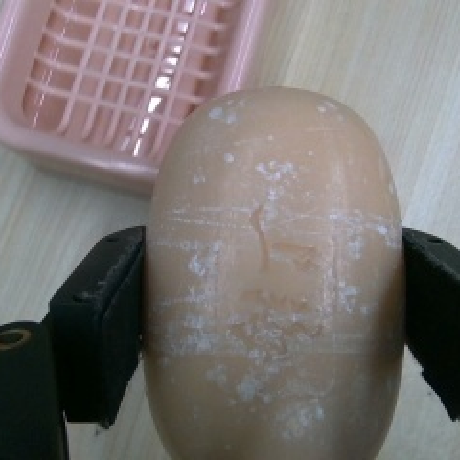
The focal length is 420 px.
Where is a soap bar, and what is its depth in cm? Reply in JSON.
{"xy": [273, 336], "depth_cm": 7.2}
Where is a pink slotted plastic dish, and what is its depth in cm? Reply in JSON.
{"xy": [104, 68], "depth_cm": 15.4}
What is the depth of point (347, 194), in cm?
7.9
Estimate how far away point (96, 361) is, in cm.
6.7
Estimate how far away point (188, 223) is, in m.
0.078
